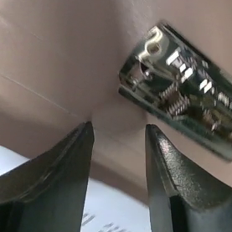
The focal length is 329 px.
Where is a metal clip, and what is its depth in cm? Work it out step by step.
Pixel: (198, 94)
Edges: (173, 125), (216, 67)
Span in the image = √((216 - 173)² + (125 - 67)²) = 72 px
True span ≈ 3.5 cm
Depth = focal length × true span / span in the image = 329 × 3.5 / 72 = 16.0 cm
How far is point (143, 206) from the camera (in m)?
0.18
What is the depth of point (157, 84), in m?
0.15
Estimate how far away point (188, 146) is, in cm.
17.1
